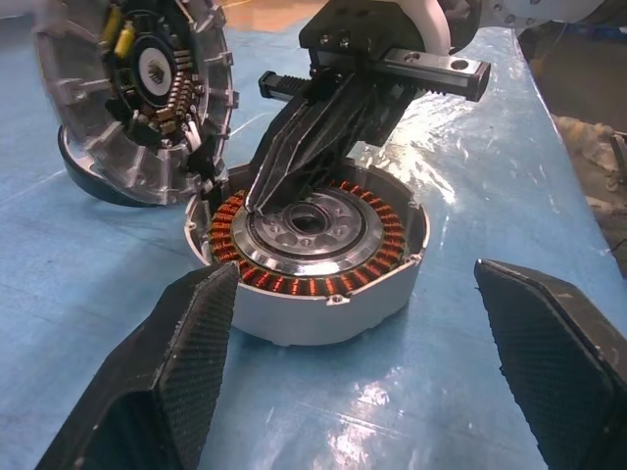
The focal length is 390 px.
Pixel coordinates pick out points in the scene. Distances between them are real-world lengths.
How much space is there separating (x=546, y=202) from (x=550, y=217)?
0.055 ft

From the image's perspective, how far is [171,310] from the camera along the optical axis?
0.236 feet

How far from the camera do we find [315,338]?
12.5 centimetres

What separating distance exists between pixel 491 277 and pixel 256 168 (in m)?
0.093

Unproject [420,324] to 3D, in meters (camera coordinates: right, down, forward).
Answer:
(0.041, 0.032, 0.148)

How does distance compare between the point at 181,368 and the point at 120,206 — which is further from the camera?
the point at 120,206

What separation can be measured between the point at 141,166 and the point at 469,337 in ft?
0.429

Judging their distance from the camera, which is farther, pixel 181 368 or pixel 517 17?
pixel 517 17

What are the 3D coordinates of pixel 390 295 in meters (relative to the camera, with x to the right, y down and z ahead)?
(0.025, 0.017, 0.128)

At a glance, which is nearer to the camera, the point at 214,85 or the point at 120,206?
the point at 214,85

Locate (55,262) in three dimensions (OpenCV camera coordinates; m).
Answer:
(-0.111, 0.008, 0.162)

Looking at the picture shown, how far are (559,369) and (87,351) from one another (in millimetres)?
137

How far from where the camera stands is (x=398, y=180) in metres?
0.164

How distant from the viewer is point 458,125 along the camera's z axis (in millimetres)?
310

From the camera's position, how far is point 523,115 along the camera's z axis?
337 millimetres

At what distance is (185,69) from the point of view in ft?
0.466

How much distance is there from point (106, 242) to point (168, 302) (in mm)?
120

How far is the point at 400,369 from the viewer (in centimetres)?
13.3

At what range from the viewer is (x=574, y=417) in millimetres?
65

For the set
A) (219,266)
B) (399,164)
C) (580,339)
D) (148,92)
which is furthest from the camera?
(399,164)

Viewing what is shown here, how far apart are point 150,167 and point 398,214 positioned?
3.79 inches

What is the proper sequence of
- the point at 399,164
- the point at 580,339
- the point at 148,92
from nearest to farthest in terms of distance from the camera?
the point at 580,339
the point at 148,92
the point at 399,164

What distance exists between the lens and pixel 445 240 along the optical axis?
191 mm
